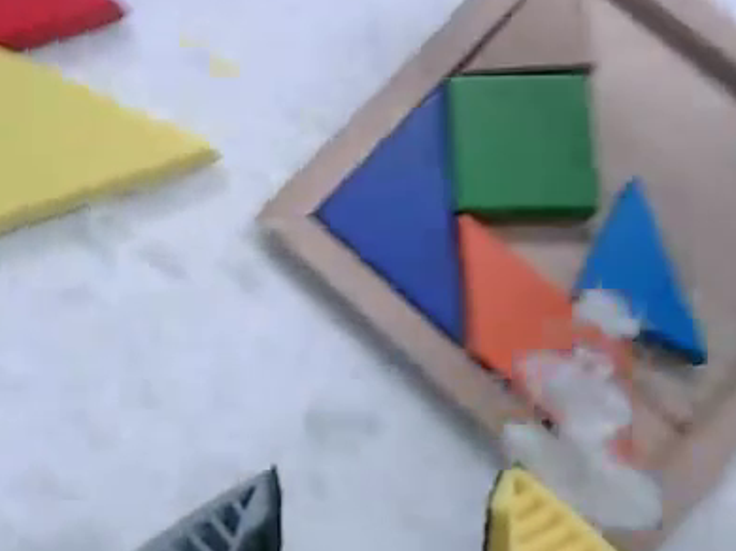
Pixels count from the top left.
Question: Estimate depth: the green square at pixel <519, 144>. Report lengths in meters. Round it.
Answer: 0.19 m.

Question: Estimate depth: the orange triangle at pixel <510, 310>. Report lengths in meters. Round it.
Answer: 0.19 m.

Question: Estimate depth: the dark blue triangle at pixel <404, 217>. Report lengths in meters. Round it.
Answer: 0.19 m.

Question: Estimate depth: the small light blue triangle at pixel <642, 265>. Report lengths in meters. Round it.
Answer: 0.19 m.

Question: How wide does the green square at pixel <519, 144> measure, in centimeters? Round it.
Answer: 3 cm.

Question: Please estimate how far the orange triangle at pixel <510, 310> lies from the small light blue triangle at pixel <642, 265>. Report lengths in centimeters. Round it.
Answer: 3 cm.

